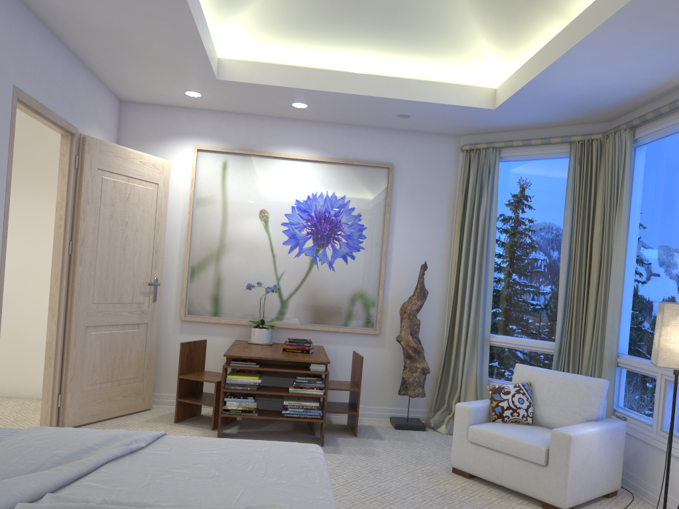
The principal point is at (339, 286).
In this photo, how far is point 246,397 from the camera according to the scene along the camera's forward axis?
4.09m

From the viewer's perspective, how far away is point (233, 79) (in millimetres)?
4092

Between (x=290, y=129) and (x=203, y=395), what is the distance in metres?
2.31

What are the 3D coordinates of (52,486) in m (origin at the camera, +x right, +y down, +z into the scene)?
(-0.82, 0.57, 1.68)

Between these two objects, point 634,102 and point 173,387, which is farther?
point 173,387

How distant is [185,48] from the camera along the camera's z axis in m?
3.55

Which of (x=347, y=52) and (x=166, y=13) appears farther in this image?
(x=347, y=52)

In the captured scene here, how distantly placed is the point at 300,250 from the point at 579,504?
9.23ft

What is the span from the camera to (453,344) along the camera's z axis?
4965 millimetres

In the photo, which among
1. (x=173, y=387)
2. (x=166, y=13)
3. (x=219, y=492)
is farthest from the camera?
(x=173, y=387)

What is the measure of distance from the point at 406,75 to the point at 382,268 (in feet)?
5.13

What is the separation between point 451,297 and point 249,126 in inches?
88.4

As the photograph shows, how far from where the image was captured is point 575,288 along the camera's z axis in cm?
439

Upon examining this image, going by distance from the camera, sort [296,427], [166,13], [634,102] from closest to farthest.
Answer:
[166,13], [634,102], [296,427]

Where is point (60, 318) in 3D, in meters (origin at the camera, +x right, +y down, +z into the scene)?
(-1.88, 0.22, 3.95)

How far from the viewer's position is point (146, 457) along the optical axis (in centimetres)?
203

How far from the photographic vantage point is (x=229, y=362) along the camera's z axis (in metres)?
4.19

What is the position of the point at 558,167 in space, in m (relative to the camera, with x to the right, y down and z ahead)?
(1.73, -0.94, 4.63)

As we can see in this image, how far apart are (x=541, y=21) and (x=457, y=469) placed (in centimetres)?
279

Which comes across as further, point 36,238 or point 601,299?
point 36,238

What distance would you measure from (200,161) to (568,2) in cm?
299

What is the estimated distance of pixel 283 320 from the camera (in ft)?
16.3

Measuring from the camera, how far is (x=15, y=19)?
301cm
